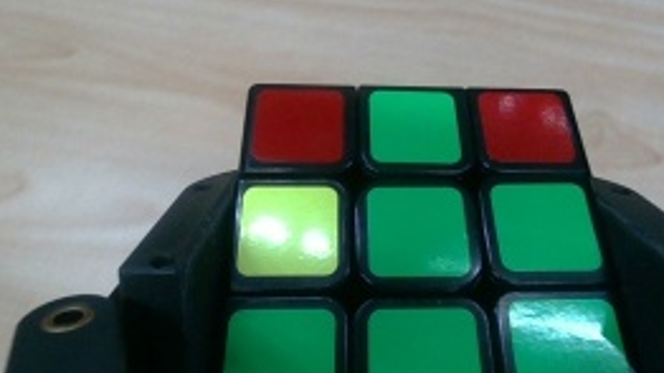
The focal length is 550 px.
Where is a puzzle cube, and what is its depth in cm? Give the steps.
Position in the image: (419, 265)
Endpoints: (232, 273), (612, 282)
Apparent size = sqrt((612 - 232)^2 + (282 - 273)^2) = 380 px
Physical size: about 5.5 cm
Distance = focal length * physical size / apparent size = 550 * 5.5 / 380 = 8.0 cm
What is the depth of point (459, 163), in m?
0.090
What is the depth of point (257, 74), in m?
0.217
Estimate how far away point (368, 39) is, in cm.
22.6
